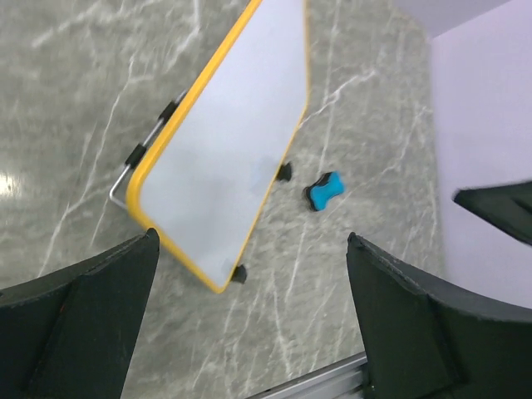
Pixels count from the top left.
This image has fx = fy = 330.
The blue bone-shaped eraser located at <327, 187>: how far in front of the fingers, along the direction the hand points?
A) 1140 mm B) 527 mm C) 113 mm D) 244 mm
D)

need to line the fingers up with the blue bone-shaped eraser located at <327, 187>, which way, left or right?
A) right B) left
A)

